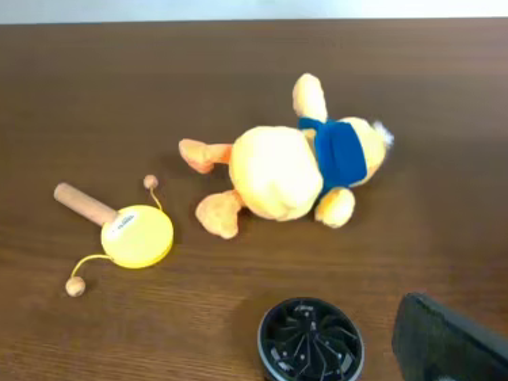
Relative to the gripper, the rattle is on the left.
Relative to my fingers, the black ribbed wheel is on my right.
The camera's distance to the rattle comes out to 0.308m.
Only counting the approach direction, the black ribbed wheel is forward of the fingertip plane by 0.087m.
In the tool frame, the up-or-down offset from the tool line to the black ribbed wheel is 0.103m down.
